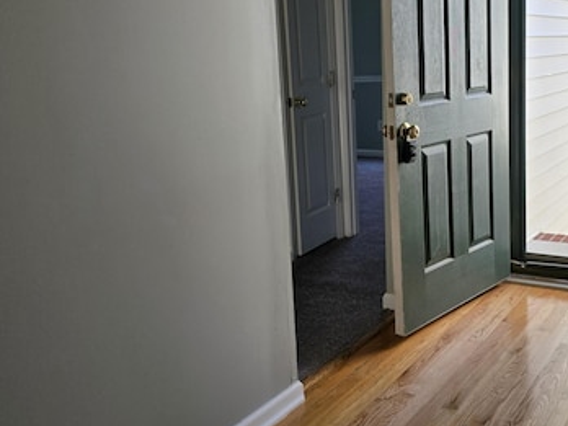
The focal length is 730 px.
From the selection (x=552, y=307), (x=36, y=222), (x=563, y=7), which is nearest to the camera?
(x=36, y=222)

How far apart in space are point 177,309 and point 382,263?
2.26 meters

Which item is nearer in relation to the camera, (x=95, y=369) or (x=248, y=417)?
(x=95, y=369)

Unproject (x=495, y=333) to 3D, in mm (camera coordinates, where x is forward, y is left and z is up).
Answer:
(3122, -918, -526)

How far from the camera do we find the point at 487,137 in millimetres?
3404

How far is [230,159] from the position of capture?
7.53ft

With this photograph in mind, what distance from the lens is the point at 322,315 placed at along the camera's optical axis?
11.4ft

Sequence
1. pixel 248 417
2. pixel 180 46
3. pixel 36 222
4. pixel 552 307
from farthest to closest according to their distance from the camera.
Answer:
pixel 552 307 → pixel 248 417 → pixel 180 46 → pixel 36 222

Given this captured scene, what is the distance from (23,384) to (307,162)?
296 centimetres

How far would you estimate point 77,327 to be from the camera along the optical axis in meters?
1.88

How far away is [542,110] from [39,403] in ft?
11.5

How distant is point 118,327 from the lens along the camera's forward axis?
1984 mm

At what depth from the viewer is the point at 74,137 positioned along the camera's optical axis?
5.95ft

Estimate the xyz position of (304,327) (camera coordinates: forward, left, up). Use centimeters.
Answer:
(334, -10, -51)

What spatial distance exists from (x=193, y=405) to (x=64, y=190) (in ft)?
2.64

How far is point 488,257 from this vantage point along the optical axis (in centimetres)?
354

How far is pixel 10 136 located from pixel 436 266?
6.74 ft

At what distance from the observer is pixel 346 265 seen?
167 inches

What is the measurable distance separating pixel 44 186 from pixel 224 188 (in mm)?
643

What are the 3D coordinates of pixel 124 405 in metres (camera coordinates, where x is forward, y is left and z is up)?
(2.03, 0.42, -0.51)

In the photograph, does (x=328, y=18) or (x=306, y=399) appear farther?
(x=328, y=18)

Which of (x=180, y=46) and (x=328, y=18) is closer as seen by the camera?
(x=180, y=46)

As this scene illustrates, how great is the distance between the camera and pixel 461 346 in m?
3.02
